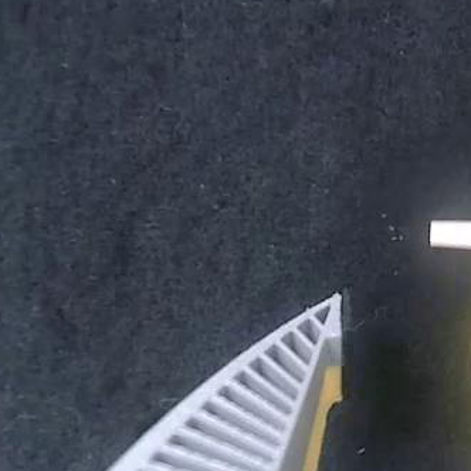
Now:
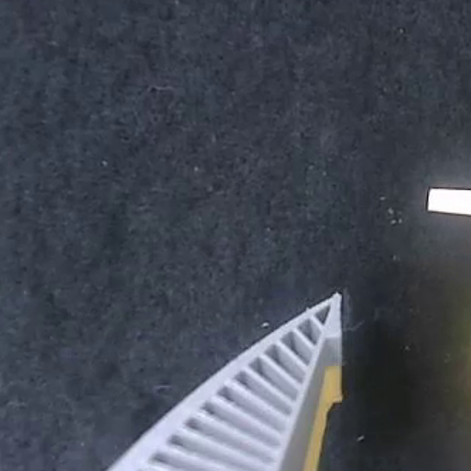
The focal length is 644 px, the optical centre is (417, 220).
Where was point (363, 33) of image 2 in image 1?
[365, 55]
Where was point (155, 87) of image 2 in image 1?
[162, 107]
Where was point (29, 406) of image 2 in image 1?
[37, 419]
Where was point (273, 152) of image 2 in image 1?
[277, 170]
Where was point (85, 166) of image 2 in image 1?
[94, 184]
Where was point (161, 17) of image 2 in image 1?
[169, 40]
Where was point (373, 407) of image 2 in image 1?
[374, 420]
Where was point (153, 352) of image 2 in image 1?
[159, 366]
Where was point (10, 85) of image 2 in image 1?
[22, 106]
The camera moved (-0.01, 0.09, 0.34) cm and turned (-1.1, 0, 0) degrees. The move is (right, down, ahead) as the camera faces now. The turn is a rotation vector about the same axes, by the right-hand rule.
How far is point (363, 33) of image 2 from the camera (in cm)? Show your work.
In image 1: (365, 55)
Lens distortion: small
With the camera's turn undone = (365, 55) rotated by (1.1, 0, 0) degrees = (365, 42)
Shift in y = 42 - 33 = 9 px, too small to triangulate
Depth ≈ 13.5 cm
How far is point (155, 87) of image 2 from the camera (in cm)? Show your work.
In image 1: (162, 107)
Lens distortion: small
With the camera's turn undone = (162, 107) rotated by (1.1, 0, 0) degrees = (161, 94)
Shift in y = 94 - 87 = 7 px, too small to triangulate
Depth ≈ 13.3 cm
